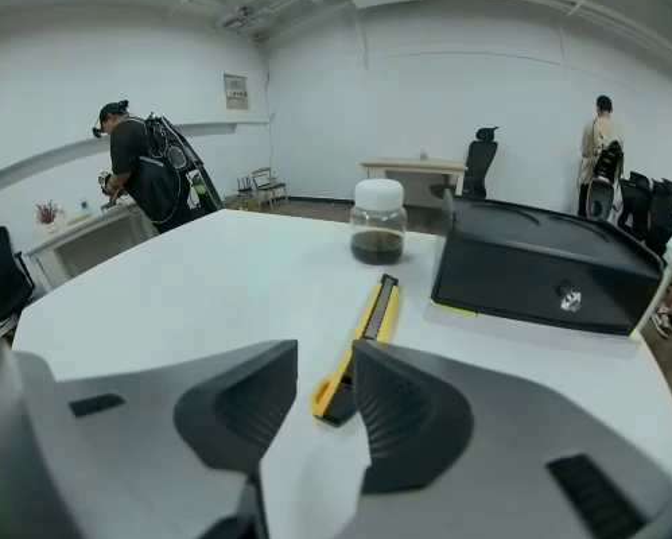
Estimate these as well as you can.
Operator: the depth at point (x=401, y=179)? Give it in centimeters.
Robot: 258.8
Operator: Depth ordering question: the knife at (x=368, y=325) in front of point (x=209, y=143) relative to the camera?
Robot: Yep.
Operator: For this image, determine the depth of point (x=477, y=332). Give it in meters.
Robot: 0.166
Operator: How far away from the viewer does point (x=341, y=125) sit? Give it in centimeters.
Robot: 248.4
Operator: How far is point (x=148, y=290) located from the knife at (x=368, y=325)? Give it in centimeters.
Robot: 31.0
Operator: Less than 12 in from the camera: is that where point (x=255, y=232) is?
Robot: Nope.
